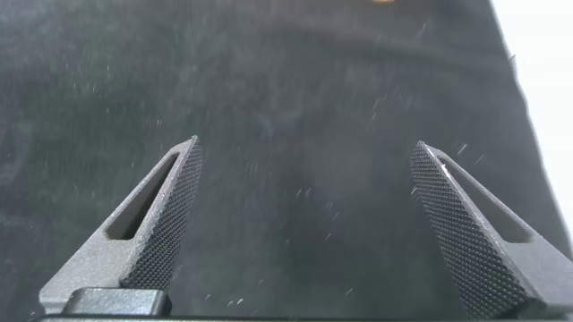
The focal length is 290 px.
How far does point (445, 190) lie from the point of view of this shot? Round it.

Roughly 10 centimeters.

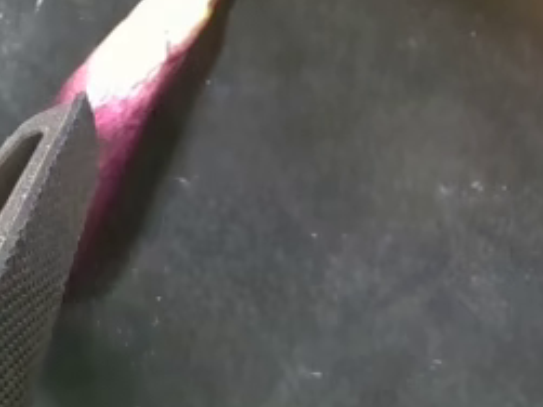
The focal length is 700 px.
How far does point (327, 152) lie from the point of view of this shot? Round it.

Roughly 28 centimeters.

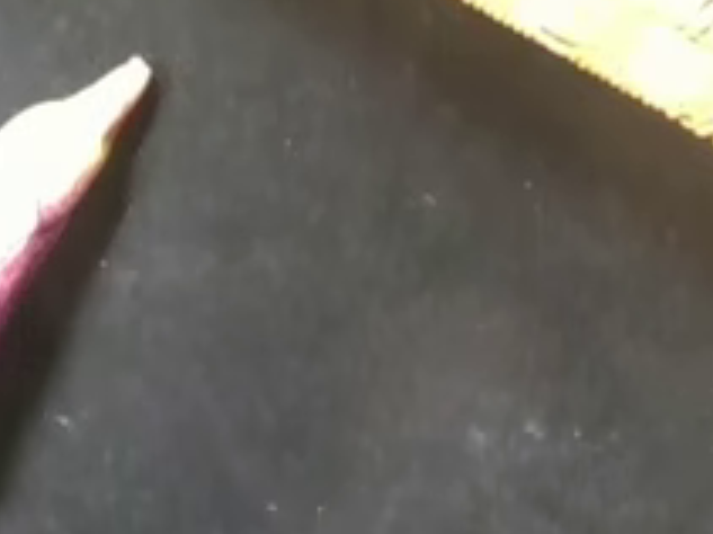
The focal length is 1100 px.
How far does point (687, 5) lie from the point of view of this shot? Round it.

Roughly 21 centimeters.

